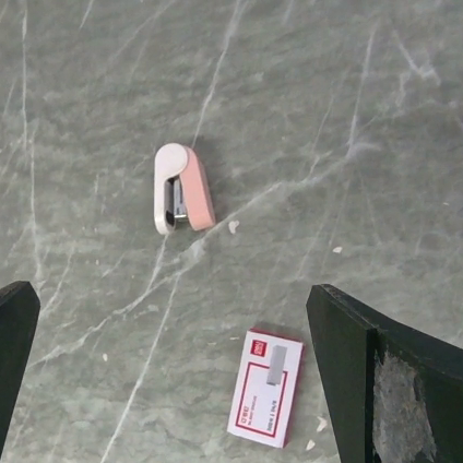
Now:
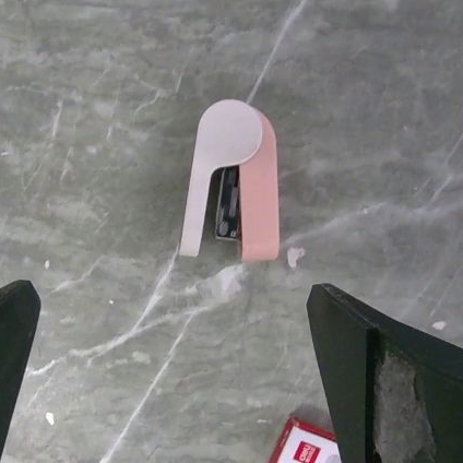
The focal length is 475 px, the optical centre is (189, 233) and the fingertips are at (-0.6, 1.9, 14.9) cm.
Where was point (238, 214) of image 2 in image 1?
[183, 202]
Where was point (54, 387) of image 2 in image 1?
[105, 336]
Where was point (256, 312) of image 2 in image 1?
[216, 266]
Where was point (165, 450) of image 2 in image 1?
[175, 369]
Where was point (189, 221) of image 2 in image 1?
[157, 209]
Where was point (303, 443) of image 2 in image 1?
[254, 341]
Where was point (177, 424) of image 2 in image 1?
[180, 349]
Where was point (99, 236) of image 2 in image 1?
[123, 240]
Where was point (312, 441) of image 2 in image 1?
[260, 338]
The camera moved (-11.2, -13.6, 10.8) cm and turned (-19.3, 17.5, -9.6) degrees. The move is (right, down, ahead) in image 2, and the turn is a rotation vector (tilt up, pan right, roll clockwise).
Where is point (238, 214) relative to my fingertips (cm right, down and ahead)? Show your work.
Match in image 1: (183, 202)
Lens distortion: small
With the camera's turn undone = (183, 202) rotated by (19.3, -17.5, 9.6) degrees = (46, 10)
Disparity in y = 10 - 214 = -204 px
Pixels from centre = 10 - 233 = -223 px
Depth = (focal length * move down - pixels from centre * move ahead) / disparity = (475 * (-13.6) - (-223) * 10.8) / (-204) = (-6460 - (-2408.4)) / (-204) = -4051.6 / (-204) = 19.9 cm
Right of the camera = (x - centre x) * depth / focal length = (238 - 189) * 19.9 / 475 = 2.1 cm
Down from the camera = (y - centre y) * depth / focal length = (214 - 233) * 19.9 / 475 = -0.8 cm
From the fingertips = (right, down, depth) - fingertips = (2.1, -0.8, 19.9) - (-0.6, 1.9, 14.9) = (2.7, -2.7, 5.0) cm
Would closing now pinch that exact spot? no
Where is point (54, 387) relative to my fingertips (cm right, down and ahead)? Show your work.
Match in image 1: (105, 336)
Lens distortion: small
With the camera's turn undone = (105, 336) rotated by (19.3, -17.5, 9.6) degrees = (-62, 146)
Disparity in y = 146 - 387 = -241 px
Pixels from centre = 146 - 233 = -87 px
Depth = (focal length * move down - pixels from centre * move ahead) / disparity = (475 * (-13.6) - (-87) * 10.8) / (-241) = (-6460 - (-939.6)) / (-241) = -5520.4 / (-241) = 22.9 cm
Right of the camera = (x - centre x) * depth / focal length = (54 - 189) * 22.9 / 475 = -6.5 cm
Down from the camera = (y - centre y) * depth / focal length = (387 - 233) * 22.9 / 475 = 7.4 cm
From the fingertips = (right, down, depth) - fingertips = (-6.5, 7.4, 22.9) - (-0.6, 1.9, 14.9) = (-5.9, 5.5, 8.0) cm
Would closing now pinch that exact spot? no
